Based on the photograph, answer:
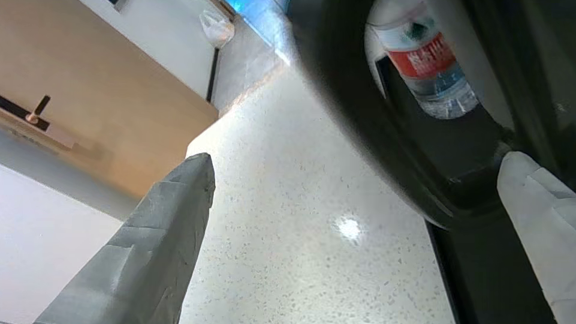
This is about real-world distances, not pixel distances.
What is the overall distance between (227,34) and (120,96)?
5.059ft

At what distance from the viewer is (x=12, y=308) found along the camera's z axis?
3.751 feet

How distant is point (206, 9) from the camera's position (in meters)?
3.438

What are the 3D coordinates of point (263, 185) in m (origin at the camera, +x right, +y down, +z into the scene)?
(-0.034, 0.034, 0.567)

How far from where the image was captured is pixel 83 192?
1746mm

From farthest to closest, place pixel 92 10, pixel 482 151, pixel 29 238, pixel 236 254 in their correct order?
pixel 92 10
pixel 29 238
pixel 236 254
pixel 482 151

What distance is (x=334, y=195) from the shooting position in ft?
1.484

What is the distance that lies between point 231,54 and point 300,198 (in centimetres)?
292.9

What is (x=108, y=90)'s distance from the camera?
199.5cm

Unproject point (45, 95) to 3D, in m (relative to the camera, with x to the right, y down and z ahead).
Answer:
(-0.993, -0.269, 1.695)

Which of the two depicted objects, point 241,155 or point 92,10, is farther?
point 92,10

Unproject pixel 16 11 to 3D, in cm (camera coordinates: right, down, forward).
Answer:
(-117.0, -64.7, 181.8)

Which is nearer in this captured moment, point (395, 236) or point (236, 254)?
point (395, 236)

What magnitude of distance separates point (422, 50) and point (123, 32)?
2538mm

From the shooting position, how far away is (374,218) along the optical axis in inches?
15.45

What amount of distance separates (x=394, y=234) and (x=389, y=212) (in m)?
0.025

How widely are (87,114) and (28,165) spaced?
32.8 cm

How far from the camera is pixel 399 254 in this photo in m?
0.351

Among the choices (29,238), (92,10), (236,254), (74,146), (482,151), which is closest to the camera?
(482,151)

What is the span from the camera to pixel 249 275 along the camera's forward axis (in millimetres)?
481

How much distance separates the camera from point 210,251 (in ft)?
1.870

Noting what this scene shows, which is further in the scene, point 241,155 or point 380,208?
point 241,155

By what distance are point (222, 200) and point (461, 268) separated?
0.412 m
